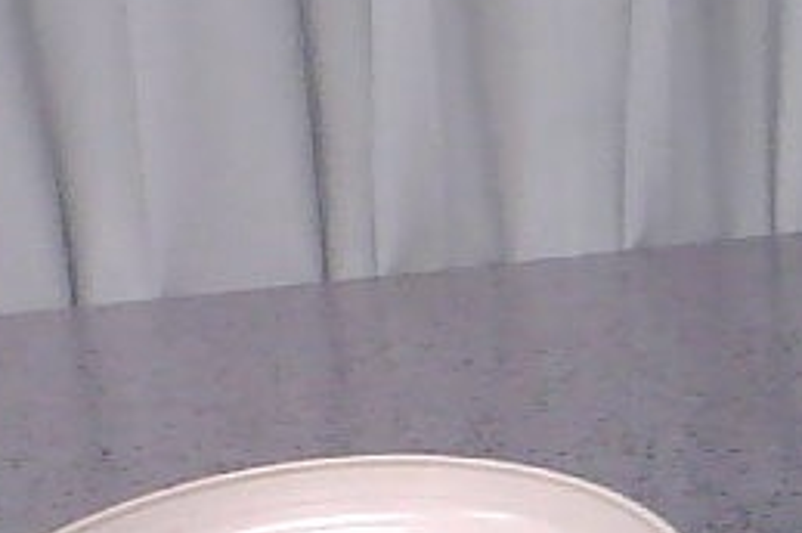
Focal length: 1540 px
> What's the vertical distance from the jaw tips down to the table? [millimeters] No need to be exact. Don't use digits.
One hundred forty-six millimetres.
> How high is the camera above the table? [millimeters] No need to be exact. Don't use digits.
Two hundred seven millimetres.
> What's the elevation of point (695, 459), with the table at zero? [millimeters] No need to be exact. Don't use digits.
Zero millimetres.
